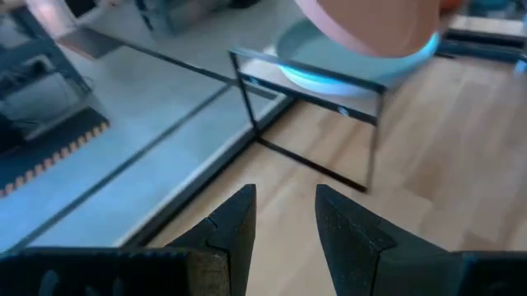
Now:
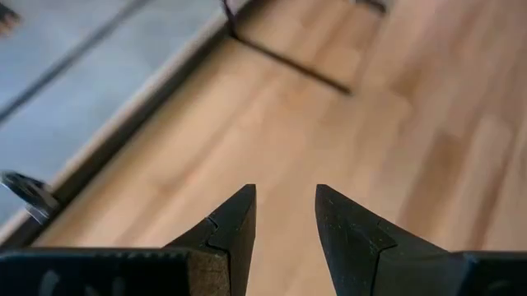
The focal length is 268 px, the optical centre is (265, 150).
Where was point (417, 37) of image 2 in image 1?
[434, 136]
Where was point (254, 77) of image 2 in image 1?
[275, 176]
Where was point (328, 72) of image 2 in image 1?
[344, 171]
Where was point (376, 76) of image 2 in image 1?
[393, 174]
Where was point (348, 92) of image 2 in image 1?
[364, 191]
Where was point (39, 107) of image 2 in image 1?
[109, 192]
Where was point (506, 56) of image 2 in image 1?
out of view
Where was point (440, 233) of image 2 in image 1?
out of view
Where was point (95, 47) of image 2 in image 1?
[162, 142]
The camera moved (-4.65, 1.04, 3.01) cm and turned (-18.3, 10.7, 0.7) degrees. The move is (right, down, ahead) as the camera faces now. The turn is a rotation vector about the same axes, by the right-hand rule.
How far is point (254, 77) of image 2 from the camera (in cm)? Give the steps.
In image 1: (275, 176)
Lens distortion: small
Without the rotation = (275, 176) rotated by (18.3, -10.7, -0.7) degrees = (224, 89)
Parallax in x = 224 - 254 = -30 px
Pixels from centre = 224 - 265 = -41 px
Depth = (focal length * move right - pixels from centre * move ahead) / parallax = (268 * (-4.65) - (-41) * 3.01) / (-30) = (-1246.2 - (-123.41)) / (-30) = -1122.79 / (-30) = 37.4 cm
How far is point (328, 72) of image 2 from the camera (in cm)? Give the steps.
In image 1: (344, 171)
Lens distortion: small
Without the rotation = (344, 171) rotated by (18.3, -10.7, -0.7) degrees = (293, 84)
Parallax in x = 293 - 328 = -35 px
Pixels from centre = 293 - 265 = 28 px
Depth = (focal length * move right - pixels from centre * move ahead) / parallax = (268 * (-4.65) - 28 * 3.01) / (-35) = (-1246.2 - 84.28) / (-35) = -1330.48 / (-35) = 38.0 cm
